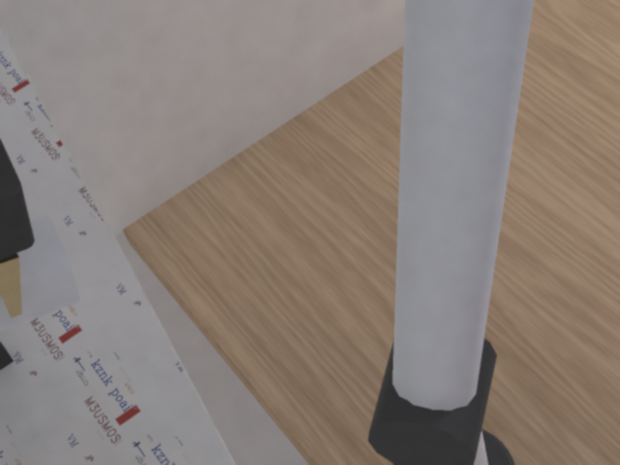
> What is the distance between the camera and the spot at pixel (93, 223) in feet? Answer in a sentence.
As far as I can tell, the spot at pixel (93, 223) is 7.5 ft from the camera.
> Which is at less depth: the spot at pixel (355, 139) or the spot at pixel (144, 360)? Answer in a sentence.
From the camera's viewpoint, the closer of the spot at pixel (355, 139) and the spot at pixel (144, 360) is the spot at pixel (355, 139).
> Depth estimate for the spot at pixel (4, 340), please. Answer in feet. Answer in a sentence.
The scene depth at the spot at pixel (4, 340) is 7.1 ft.
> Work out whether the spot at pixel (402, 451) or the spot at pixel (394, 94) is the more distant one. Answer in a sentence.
In terms of distance to the camera, between the spot at pixel (402, 451) and the spot at pixel (394, 94) the larger belongs to the spot at pixel (394, 94).
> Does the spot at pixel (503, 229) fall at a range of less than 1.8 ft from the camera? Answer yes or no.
no
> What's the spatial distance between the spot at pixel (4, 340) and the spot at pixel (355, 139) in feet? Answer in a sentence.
The direct distance between the spot at pixel (4, 340) and the spot at pixel (355, 139) works out to 3.6 ft.
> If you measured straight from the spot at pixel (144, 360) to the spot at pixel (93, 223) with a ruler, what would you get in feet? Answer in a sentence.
The distance of the spot at pixel (144, 360) from the spot at pixel (93, 223) is about 1.1 ft.
